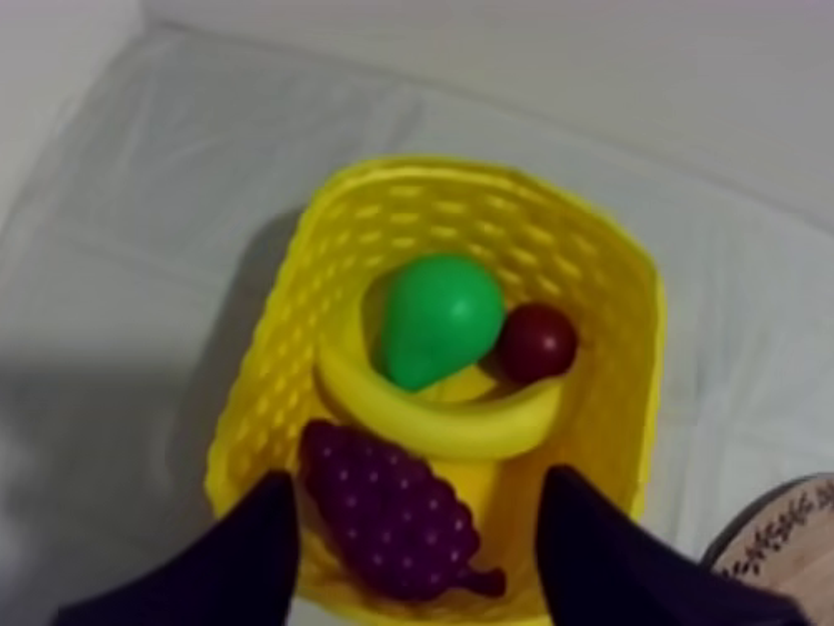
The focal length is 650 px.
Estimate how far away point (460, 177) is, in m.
0.35
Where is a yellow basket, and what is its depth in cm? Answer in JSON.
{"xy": [265, 375], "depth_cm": 29.8}
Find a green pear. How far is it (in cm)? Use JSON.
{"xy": [436, 317], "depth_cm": 36.6}
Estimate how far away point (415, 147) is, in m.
0.49
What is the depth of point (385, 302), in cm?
39.0
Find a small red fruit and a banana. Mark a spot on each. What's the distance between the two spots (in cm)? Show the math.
Small red fruit: pixel (536, 342), depth ≈ 38.0 cm
Banana: pixel (440, 420), depth ≈ 36.5 cm
Offset in the image plane ≈ 7.3 cm
Depth offset = 38.0 − 36.5 = 1.5 cm
Distance = √(offset in the image plane² + depth offset²) = √(7.3² + 1.5²) = 7.5 cm
